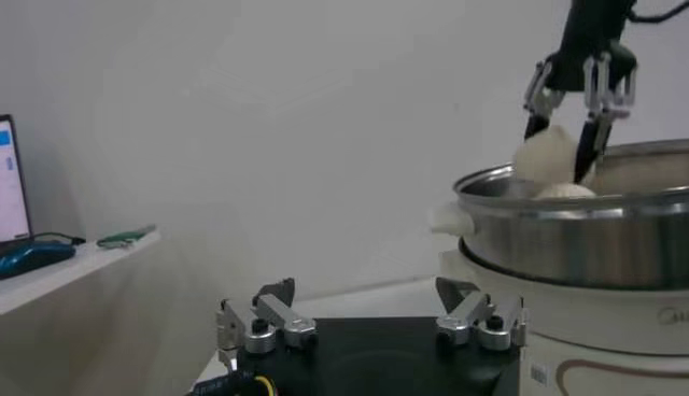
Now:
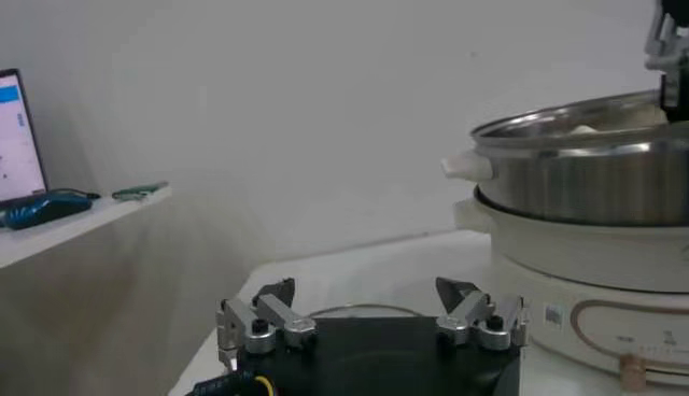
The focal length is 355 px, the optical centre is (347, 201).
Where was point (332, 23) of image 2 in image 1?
[321, 74]
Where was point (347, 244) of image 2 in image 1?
[335, 289]
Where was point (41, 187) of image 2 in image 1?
[25, 232]
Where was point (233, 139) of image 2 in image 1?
[222, 183]
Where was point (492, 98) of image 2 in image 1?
[476, 146]
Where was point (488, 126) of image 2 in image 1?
[470, 177]
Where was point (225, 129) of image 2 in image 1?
[215, 174]
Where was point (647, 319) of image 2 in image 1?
[632, 381]
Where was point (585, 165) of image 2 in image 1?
[563, 227]
